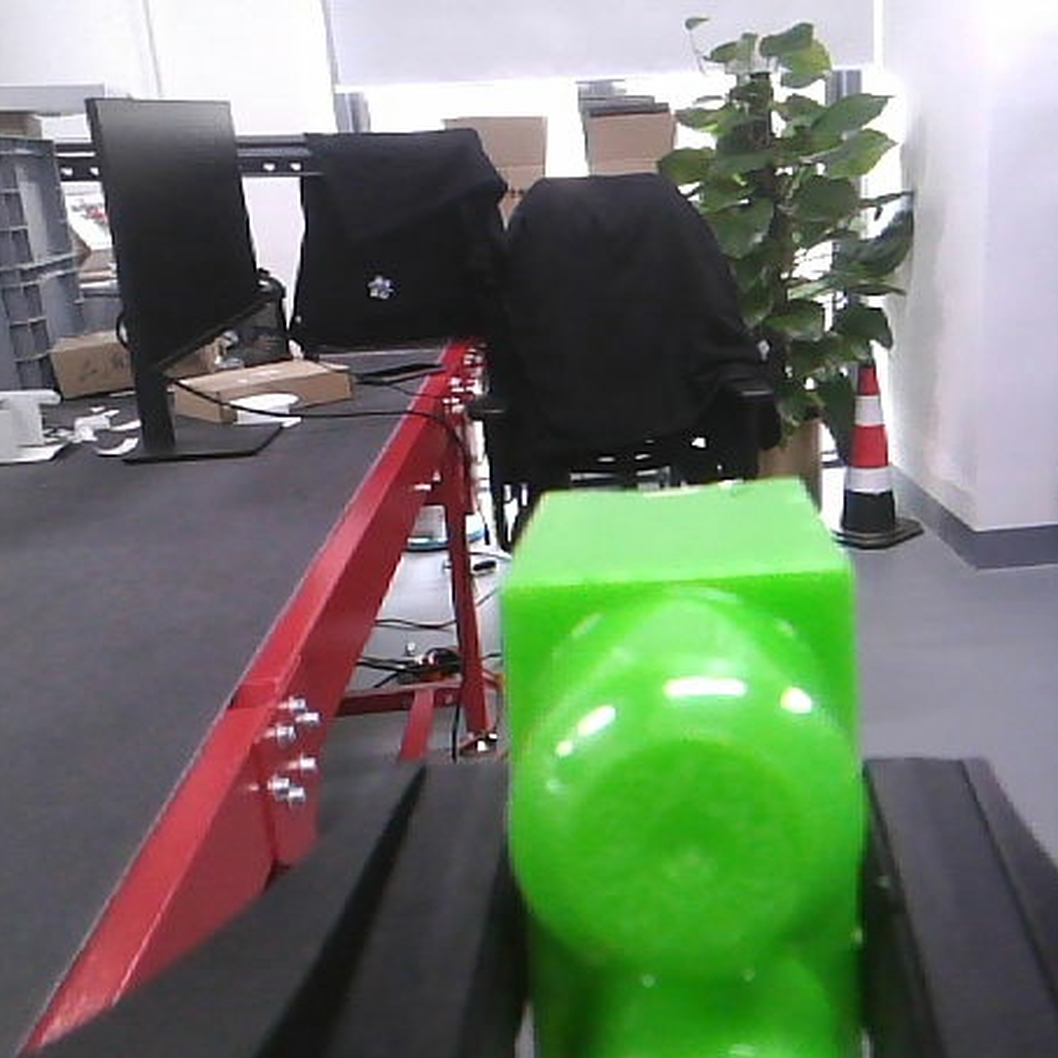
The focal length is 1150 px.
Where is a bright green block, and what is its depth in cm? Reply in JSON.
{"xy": [681, 676], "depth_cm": 9.1}
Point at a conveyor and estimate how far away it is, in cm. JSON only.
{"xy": [94, 586], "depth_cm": 113.4}
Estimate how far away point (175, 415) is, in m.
1.846
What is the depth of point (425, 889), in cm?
9.4
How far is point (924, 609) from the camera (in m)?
2.886
